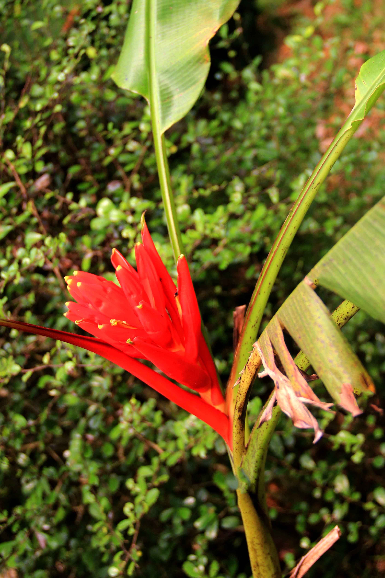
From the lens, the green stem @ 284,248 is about 0.555 metres away.
